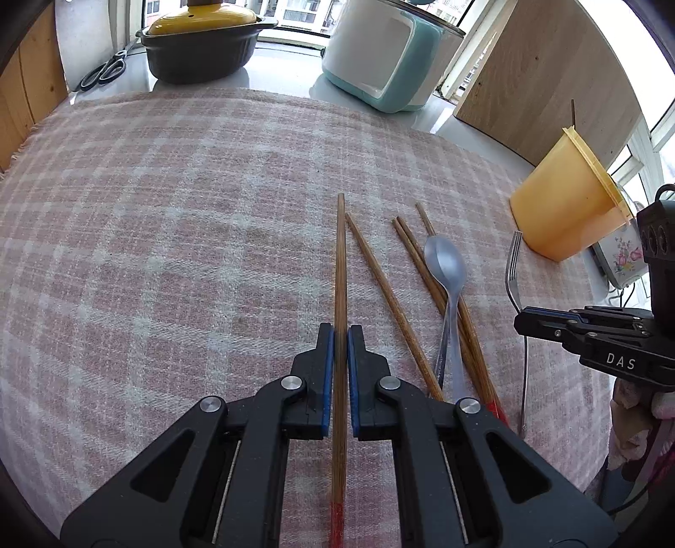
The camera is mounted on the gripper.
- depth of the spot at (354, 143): 23.1cm
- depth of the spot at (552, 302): 23.0cm
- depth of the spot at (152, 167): 15.5cm
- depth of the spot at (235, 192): 16.7cm
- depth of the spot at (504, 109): 34.4cm
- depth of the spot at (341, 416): 11.2cm
